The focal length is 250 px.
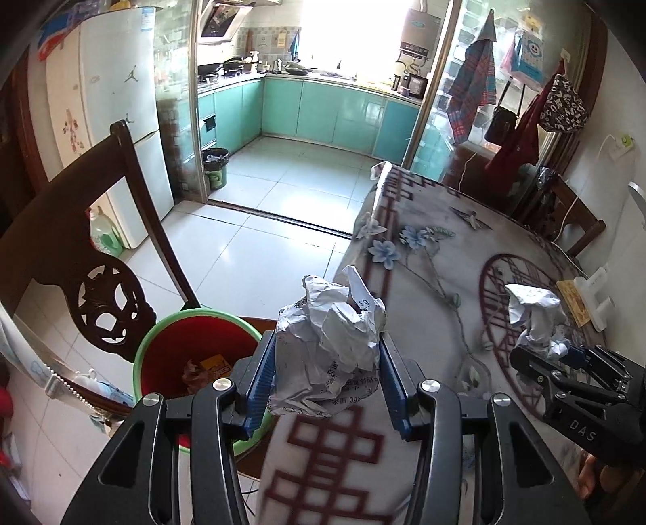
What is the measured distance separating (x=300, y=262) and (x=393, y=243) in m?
0.956

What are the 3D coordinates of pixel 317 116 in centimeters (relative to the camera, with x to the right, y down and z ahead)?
(-6.7, -161.0, 221.3)

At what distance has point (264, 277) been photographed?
1.261 metres

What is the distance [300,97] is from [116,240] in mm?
2113

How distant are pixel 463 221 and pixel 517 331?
303 mm

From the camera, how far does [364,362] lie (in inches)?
3.74

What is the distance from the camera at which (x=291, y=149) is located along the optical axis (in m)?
2.303

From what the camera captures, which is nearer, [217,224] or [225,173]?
[217,224]

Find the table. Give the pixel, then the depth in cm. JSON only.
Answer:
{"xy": [424, 283], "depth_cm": 38.4}

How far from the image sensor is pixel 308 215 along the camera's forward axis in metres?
1.626

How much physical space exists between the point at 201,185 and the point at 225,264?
687 mm

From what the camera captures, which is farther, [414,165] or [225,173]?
[225,173]

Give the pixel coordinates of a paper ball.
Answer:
[329, 351]

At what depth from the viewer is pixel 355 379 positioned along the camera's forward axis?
0.098m

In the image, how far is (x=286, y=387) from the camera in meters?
0.100

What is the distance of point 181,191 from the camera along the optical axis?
1.570 m

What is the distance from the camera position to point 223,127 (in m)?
1.766

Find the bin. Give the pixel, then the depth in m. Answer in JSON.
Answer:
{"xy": [194, 355], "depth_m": 0.424}

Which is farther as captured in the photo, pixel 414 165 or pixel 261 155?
pixel 261 155

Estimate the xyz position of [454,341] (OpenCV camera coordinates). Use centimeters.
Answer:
(19.3, 10.1, 32.1)
